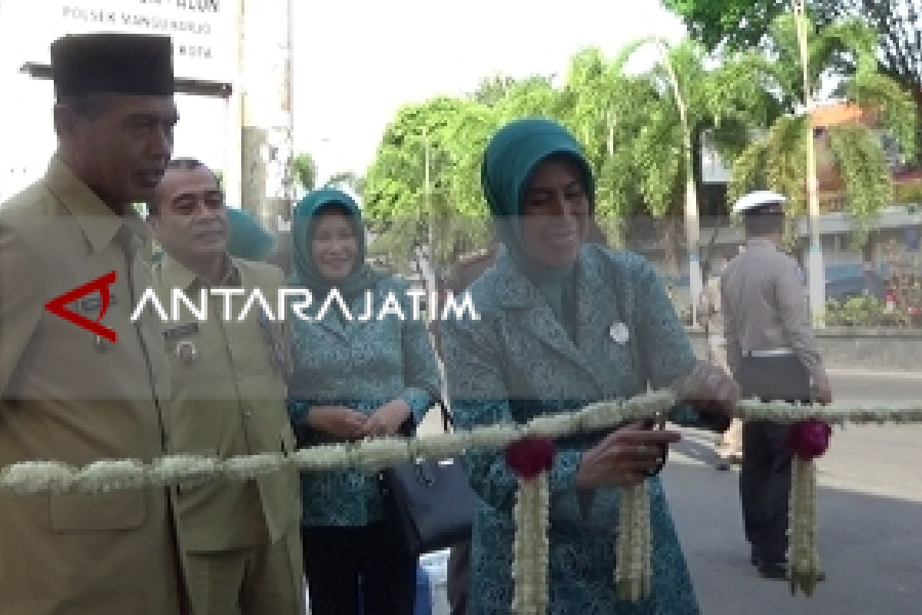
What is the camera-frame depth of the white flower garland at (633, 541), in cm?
157.6
